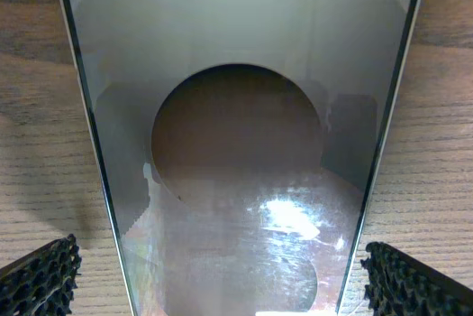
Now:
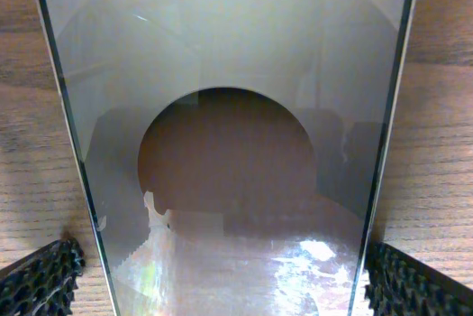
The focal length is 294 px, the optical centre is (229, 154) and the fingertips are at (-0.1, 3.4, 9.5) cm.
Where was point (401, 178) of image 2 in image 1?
[397, 154]
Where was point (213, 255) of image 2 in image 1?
[220, 225]
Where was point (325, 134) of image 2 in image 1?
[332, 111]
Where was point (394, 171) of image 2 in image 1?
[391, 148]
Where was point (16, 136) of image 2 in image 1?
[28, 110]
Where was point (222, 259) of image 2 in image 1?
[229, 229]
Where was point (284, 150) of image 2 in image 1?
[293, 126]
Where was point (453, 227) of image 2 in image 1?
[442, 201]
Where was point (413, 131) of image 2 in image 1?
[411, 110]
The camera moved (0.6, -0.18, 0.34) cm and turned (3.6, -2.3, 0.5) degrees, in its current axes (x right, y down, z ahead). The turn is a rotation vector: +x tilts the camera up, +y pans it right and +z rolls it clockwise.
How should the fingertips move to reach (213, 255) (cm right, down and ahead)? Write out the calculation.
Match in image 1: (220, 225)
Lens distortion: small
With the camera's turn undone = (220, 225) rotated by (-3.6, 2.3, -0.5) degrees = (232, 245)
Disparity in x = 232 − 213 = 19 px
Pixels from centre = 232 − 229 = 3 px
Depth = (focal length × move right − pixels from centre × move ahead) / disparity = (294 × 0.6 − 3 × 0.34) / 19 = (176.4 − 1.02) / 19 = 175.38 / 19 = 9.2 cm
Right of the camera = (x − centre x) × depth / focal length = (213 − 229) × 9.2 / 294 = -0.5 cm
Down from the camera = (y − centre y) × depth / focal length = (255 − 154) × 9.2 / 294 = 3.2 cm
Offset = (right, down, depth) − fingertips = (-0.5, 3.2, 9.2) − (-0.1, 3.4, 9.5) = (-0.4, -0.2, -0.3) cm
Between the fingers? yes
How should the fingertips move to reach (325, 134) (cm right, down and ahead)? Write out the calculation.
Match in image 1: (332, 111)
Lens distortion: small
With the camera's turn undone = (332, 111) rotated by (-3.6, 2.3, -0.5) degrees = (344, 128)
Disparity in x = 344 − 325 = 19 px
Pixels from centre = 344 − 229 = 115 px
Depth = (focal length × move right − pixels from centre × move ahead) / disparity = (294 × 0.6 − 115 × 0.34) / 19 = (176.4 − 39.1) / 19 = 137.3 / 19 = 7.2 cm
Right of the camera = (x − centre x) × depth / focal length = (325 − 229) × 7.2 / 294 = 2.4 cm
Down from the camera = (y − centre y) × depth / focal length = (134 − 154) × 7.2 / 294 = -0.5 cm
Offset = (right, down, depth) − fingertips = (2.4, -0.5, 7.2) − (-0.1, 3.4, 9.5) = (2.5, -3.9, -2.3) cm
Between the fingers? no
